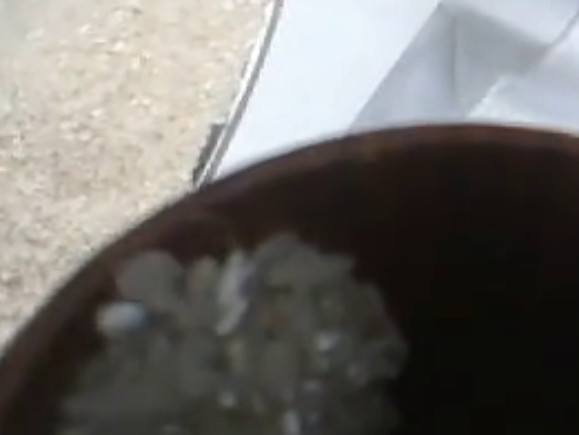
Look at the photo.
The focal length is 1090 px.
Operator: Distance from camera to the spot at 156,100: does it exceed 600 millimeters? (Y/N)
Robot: N
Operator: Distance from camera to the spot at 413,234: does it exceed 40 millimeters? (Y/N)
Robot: Y
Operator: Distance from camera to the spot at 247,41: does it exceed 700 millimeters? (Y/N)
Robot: N
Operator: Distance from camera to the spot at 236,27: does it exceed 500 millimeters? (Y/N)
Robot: N
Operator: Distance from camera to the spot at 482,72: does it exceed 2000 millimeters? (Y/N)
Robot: N
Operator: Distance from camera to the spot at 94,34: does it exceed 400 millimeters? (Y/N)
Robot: N
